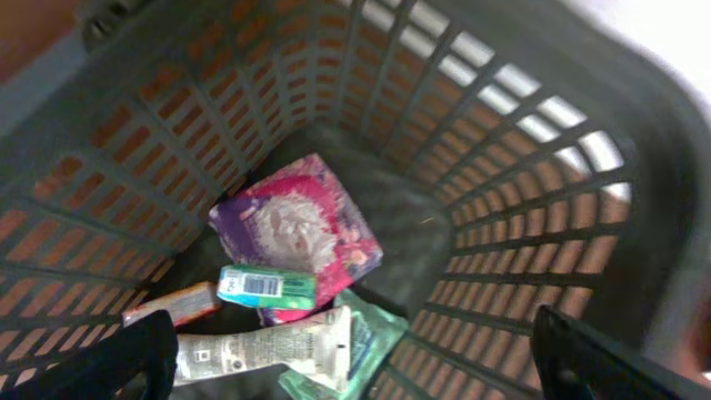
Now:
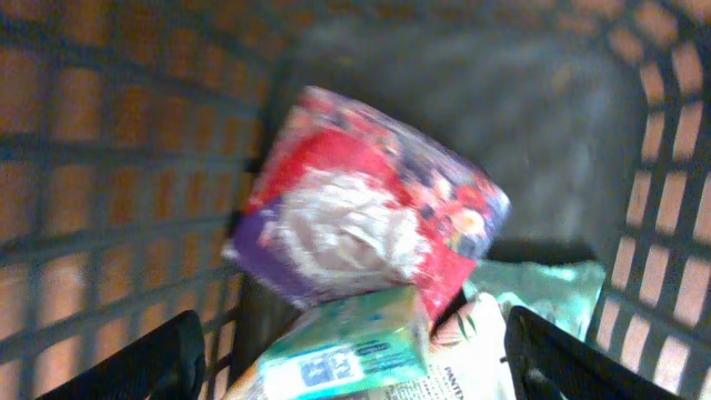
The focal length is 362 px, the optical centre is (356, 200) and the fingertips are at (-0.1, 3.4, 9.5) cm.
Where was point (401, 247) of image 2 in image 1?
[320, 253]
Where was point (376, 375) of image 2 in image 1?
[287, 297]
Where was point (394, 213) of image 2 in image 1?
[325, 234]
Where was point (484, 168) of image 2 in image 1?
[378, 238]
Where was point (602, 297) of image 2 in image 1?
[402, 337]
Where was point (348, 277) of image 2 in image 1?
[286, 255]
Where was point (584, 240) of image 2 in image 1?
[405, 307]
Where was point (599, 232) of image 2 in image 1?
[413, 306]
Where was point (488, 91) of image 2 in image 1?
[392, 207]
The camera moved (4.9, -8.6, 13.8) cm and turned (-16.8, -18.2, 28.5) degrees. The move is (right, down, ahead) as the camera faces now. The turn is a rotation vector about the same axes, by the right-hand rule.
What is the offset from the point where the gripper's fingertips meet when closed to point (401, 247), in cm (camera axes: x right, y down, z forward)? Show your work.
In image 1: (320, 253)
Lens distortion: small
Corrected for the turn = (320, 253) rotated by (16.8, 18.2, -28.5) degrees = (436, 132)
Shift in y = 132 − 247 = -115 px
Pixels from centre = 132 − 200 = -68 px
Depth = (focal length × move down − pixels from centre × move ahead) ÷ shift = (362 × (-8.6) − (-68) × 13.8) ÷ (-115) = (-3113.2 − (-938.4)) ÷ (-115) = -2174.8 ÷ (-115) = 18.9 cm
Right of the camera = (x − centre x) × depth ÷ focal length = (401 − 356) × 18.9 ÷ 362 = 2.3 cm
Down from the camera = (y − centre y) × depth ÷ focal length = (247 − 200) × 18.9 ÷ 362 = 2.5 cm
From the fingertips = (right, down, depth) − fingertips = (2.3, 2.5, 18.9) − (-0.1, 3.4, 9.5) = (2.4, -0.9, 9.4) cm
If I closed now, would that point be between the fingertips? no
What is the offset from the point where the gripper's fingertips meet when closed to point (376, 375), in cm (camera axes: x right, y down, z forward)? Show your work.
In image 1: (287, 297)
Lens distortion: small
Corrected for the turn = (287, 297) rotated by (16.8, 18.2, -28.5) degrees = (427, 184)
Shift in y = 184 − 375 = -191 px
Pixels from centre = 184 − 200 = -16 px
Depth = (focal length × move down − pixels from centre × move ahead) ÷ shift = (362 × (-8.6) − (-16) × 13.8) ÷ (-191) = (-3113.2 − (-220.8)) ÷ (-191) = -2892.4 ÷ (-191) = 15.1 cm
Right of the camera = (x − centre x) × depth ÷ focal length = (376 − 356) × 15.1 ÷ 362 = 0.8 cm
Down from the camera = (y − centre y) × depth ÷ focal length = (375 − 200) × 15.1 ÷ 362 = 7.3 cm
From the fingertips = (right, down, depth) − fingertips = (0.8, 7.3, 15.1) − (-0.1, 3.4, 9.5) = (0.9, 3.9, 5.6) cm
If I closed now, would that point be between the fingertips? no
